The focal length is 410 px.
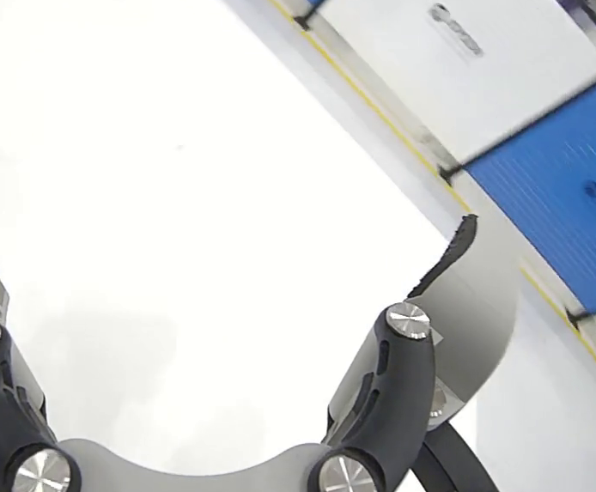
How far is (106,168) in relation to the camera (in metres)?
0.22

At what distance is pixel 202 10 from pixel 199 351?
337mm

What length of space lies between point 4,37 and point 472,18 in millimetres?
2871

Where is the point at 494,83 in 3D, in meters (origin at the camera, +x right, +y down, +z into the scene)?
(1.180, -0.988, 2.704)

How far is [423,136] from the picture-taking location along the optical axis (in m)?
3.00

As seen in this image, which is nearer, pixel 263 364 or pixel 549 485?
pixel 263 364

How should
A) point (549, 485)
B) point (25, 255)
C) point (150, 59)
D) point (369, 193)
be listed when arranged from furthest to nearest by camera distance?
point (549, 485)
point (369, 193)
point (150, 59)
point (25, 255)

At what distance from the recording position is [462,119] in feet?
9.46

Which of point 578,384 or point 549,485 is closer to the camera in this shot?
point 549,485

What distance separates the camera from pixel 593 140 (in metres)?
2.73

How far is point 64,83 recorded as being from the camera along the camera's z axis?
0.22 metres

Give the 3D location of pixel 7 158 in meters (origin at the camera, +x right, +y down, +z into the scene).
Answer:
(-0.143, -0.041, 0.176)

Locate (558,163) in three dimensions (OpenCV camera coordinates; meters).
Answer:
(1.602, -0.511, 2.865)

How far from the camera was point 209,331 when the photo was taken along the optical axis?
0.22m

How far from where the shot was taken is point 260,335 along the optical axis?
24.3 centimetres

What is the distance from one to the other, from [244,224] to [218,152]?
0.06 m

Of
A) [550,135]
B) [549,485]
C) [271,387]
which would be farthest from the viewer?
[550,135]

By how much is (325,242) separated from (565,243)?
10.801ft

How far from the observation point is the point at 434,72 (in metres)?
2.76

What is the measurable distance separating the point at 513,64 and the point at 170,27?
281.1 cm

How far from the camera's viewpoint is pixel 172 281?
0.21 metres

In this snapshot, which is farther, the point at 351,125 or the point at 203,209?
the point at 351,125

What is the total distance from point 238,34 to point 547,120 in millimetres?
2855
